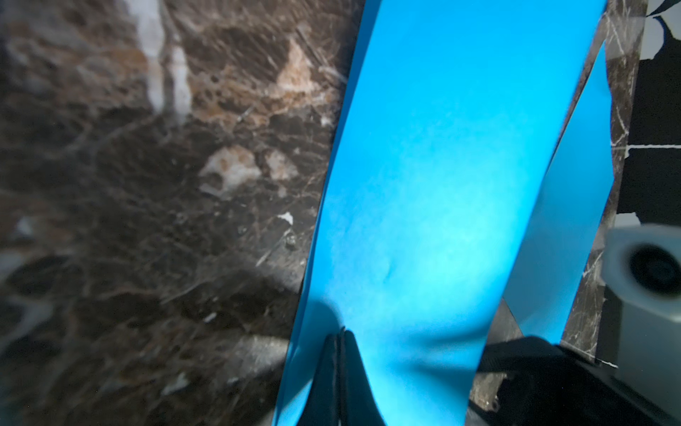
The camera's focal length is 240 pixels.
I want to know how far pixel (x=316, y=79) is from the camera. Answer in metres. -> About 0.082 metres.
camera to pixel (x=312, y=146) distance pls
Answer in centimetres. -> About 8.3 centimetres.
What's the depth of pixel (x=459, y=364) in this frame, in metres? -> About 0.113 metres.
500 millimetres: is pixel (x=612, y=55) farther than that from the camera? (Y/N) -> N.
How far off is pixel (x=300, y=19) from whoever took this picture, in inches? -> About 3.0 inches.
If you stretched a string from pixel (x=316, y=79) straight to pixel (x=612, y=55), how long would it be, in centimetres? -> About 42.4 centimetres.
